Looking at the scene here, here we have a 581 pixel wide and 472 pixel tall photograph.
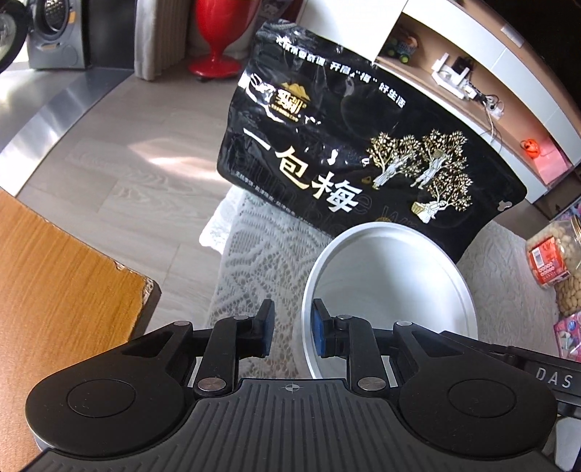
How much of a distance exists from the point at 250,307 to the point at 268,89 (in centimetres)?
16.9

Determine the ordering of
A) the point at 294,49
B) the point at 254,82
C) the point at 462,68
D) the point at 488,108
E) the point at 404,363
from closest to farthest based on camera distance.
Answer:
the point at 404,363
the point at 294,49
the point at 254,82
the point at 462,68
the point at 488,108

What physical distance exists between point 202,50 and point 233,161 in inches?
47.09

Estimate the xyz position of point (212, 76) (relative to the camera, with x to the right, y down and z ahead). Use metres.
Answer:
(-0.342, -0.707, 0.985)

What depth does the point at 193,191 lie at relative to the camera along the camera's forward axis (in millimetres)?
726

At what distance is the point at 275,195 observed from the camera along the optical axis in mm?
243

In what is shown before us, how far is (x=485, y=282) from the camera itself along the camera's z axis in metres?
0.32

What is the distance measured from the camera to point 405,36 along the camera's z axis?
1.09m

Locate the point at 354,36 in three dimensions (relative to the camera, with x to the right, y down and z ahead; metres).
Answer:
(0.317, -1.020, 1.059)

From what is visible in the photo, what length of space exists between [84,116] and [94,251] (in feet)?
3.60

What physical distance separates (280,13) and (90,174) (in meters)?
1.33

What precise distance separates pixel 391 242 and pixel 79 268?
17.7 centimetres

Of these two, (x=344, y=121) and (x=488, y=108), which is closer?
(x=344, y=121)

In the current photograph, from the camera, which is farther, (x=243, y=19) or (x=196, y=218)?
(x=243, y=19)

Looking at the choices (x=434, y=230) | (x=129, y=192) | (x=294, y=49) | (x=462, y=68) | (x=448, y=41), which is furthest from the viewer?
(x=462, y=68)

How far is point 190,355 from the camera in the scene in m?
0.09

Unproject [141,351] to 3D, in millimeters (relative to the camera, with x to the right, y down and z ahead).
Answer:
(-47, 35, 71)

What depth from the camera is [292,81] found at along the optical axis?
0.553 feet

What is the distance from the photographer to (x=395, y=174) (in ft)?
0.61

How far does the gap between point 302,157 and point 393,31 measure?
1494 millimetres

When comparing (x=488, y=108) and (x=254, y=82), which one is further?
(x=488, y=108)

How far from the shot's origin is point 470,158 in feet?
0.52

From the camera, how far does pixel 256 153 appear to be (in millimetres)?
221
